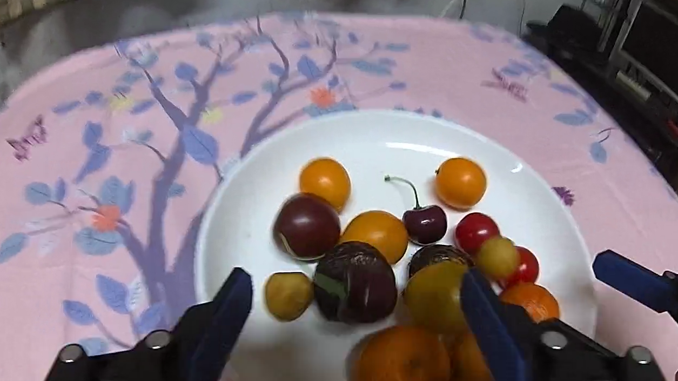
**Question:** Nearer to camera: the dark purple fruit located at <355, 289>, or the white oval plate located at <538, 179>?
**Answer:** dark purple fruit

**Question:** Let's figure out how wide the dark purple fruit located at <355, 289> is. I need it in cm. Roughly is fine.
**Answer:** 4

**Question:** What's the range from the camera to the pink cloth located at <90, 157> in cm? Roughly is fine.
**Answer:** 24

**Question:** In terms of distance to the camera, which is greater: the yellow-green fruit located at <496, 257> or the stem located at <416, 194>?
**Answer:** stem

